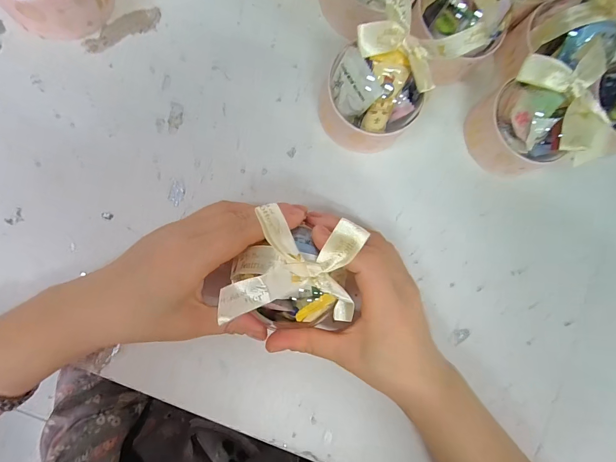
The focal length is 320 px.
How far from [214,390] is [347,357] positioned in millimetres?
116

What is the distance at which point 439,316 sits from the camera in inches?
11.62

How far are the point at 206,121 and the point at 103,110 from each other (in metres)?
0.083

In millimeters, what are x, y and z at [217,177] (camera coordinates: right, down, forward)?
(-77, -46, 277)

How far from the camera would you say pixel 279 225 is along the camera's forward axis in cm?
19.4

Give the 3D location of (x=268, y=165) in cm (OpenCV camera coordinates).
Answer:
(-3.4, -5.7, 28.5)

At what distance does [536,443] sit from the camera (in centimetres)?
29.4

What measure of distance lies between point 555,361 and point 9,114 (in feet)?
1.690

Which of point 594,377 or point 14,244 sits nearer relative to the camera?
point 14,244

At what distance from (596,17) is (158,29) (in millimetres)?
364

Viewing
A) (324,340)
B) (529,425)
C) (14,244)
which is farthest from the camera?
(529,425)

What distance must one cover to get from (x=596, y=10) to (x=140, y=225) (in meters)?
0.407

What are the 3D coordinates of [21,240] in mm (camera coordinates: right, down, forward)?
(-219, 7, 249)

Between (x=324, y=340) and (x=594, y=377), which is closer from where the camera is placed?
(x=324, y=340)

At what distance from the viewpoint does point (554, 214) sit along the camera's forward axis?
31.8cm

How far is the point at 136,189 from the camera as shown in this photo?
266 millimetres

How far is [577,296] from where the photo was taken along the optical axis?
312mm

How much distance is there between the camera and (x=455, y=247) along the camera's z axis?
304 millimetres

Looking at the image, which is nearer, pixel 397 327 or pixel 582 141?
pixel 397 327

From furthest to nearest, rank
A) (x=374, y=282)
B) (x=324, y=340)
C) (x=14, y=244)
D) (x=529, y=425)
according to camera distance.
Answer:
1. (x=529, y=425)
2. (x=14, y=244)
3. (x=324, y=340)
4. (x=374, y=282)

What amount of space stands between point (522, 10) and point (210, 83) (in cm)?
29.9

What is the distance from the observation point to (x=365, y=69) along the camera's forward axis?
0.791ft

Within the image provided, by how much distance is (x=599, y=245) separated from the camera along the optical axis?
0.316 m
